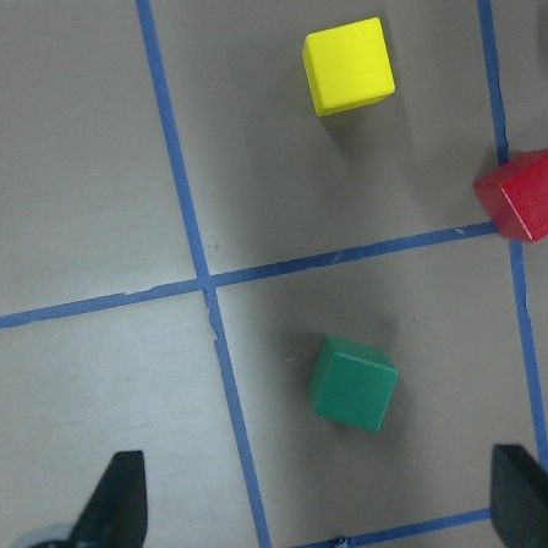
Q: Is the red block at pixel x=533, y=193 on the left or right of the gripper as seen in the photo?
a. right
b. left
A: a
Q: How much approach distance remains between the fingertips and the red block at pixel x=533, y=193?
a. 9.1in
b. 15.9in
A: a
